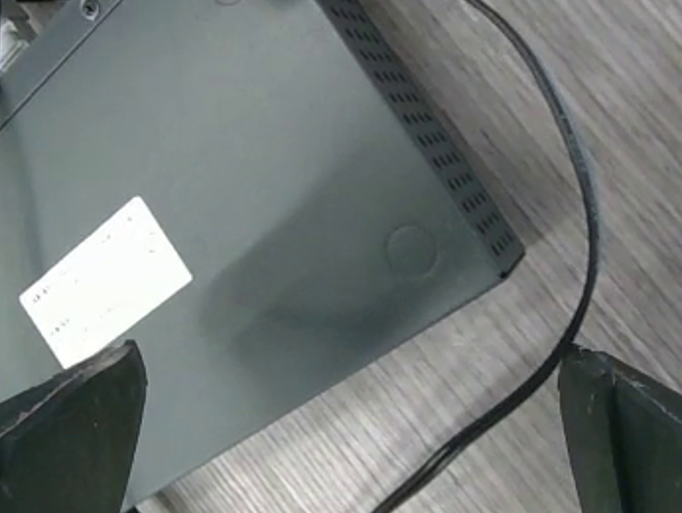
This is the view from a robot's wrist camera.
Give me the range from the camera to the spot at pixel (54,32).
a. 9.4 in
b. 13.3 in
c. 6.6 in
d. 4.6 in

c. 6.6 in

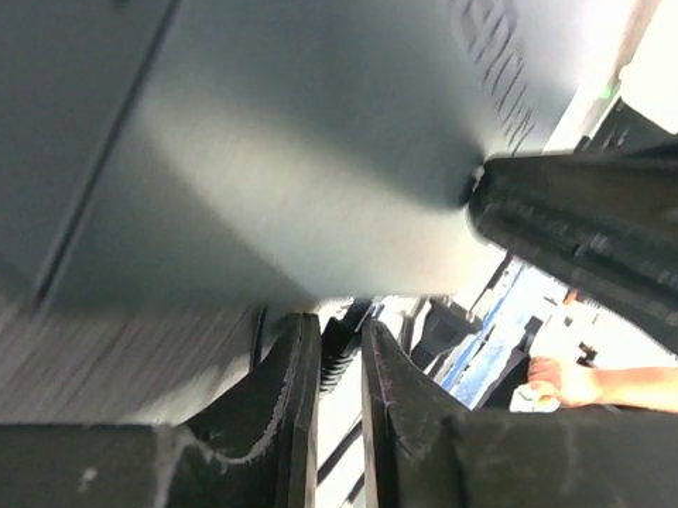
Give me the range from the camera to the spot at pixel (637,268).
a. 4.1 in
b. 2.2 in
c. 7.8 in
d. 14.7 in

a. 4.1 in

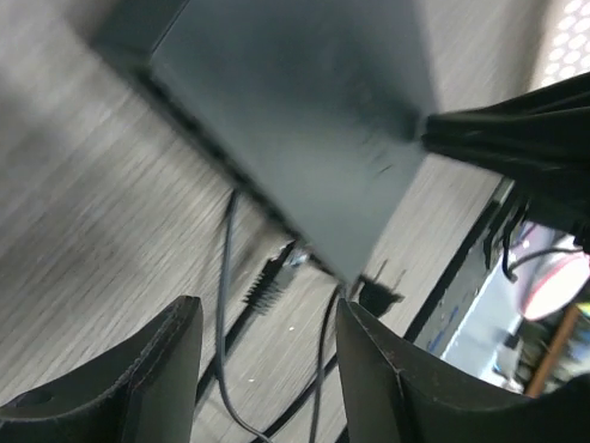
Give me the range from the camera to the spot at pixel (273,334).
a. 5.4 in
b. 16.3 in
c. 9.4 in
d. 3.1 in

c. 9.4 in

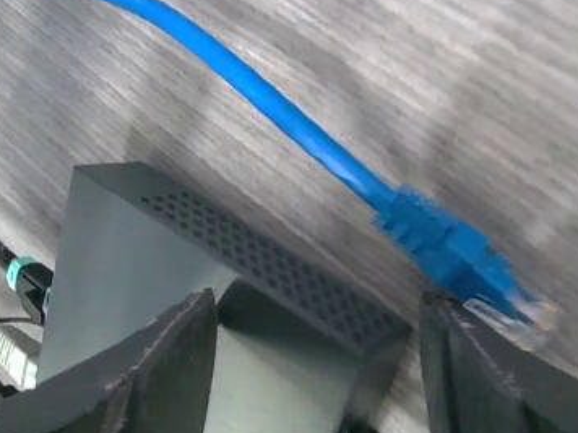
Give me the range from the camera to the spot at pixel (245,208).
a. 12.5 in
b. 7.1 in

b. 7.1 in

